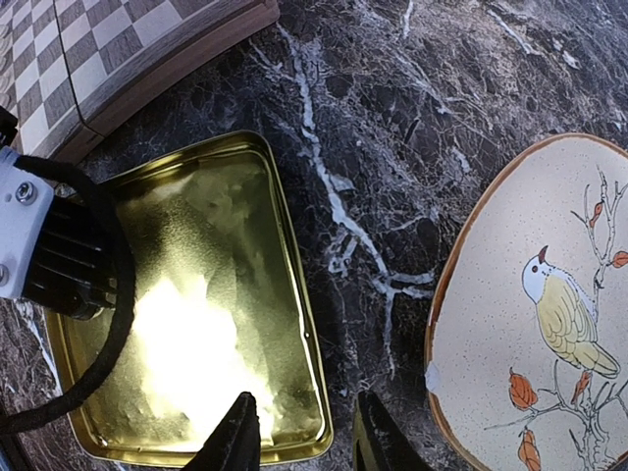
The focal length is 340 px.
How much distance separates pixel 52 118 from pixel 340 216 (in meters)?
0.204

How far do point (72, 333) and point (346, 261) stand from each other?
18.4cm

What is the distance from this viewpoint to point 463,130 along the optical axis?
0.552ft

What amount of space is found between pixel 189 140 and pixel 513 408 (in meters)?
0.238

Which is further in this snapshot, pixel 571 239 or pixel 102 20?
pixel 102 20

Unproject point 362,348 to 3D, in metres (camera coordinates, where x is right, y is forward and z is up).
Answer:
(0.029, 0.163, -0.057)

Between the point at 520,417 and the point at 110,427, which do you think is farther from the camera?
the point at 110,427

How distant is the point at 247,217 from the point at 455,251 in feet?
0.341

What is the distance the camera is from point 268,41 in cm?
18.9

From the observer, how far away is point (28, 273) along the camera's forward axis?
0.234 feet

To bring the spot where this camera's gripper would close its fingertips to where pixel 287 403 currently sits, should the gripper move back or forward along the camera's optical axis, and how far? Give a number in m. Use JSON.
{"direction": "forward", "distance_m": 0.069}

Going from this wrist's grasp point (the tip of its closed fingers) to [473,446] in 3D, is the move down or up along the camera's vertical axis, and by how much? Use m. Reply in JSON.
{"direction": "down", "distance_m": 0.051}

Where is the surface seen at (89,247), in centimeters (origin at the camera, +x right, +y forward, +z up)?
(-5.9, 7.9, -0.3)

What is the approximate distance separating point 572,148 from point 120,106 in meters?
0.266

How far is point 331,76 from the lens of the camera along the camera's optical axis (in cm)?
18.1

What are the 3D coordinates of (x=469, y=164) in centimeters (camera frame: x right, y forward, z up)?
(9.0, 16.6, 3.9)

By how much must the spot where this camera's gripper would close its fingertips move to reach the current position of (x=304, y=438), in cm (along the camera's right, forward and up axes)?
(-0.1, 6.5, -5.6)

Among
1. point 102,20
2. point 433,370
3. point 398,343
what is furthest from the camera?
point 102,20

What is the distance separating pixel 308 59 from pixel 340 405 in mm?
198

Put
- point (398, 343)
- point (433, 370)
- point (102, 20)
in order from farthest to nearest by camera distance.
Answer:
point (102, 20)
point (398, 343)
point (433, 370)

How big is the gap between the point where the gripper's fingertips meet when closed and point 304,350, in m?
0.071

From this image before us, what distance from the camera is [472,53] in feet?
0.565

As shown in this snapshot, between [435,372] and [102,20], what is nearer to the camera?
[435,372]

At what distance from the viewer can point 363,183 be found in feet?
0.565

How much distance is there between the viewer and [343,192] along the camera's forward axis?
173 mm

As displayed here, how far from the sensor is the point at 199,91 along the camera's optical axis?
19.1cm

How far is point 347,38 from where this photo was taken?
18.3 cm
